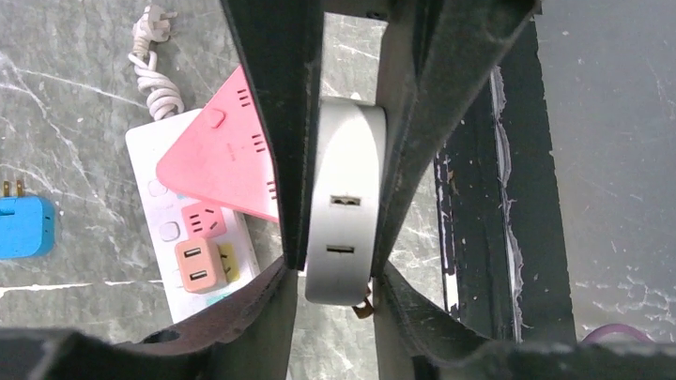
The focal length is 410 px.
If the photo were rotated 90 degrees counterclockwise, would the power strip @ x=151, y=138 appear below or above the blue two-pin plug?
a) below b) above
b
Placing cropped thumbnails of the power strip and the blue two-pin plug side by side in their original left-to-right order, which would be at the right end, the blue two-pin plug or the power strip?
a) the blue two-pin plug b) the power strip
b
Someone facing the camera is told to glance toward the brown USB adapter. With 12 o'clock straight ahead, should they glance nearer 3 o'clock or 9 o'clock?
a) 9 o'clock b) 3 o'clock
b
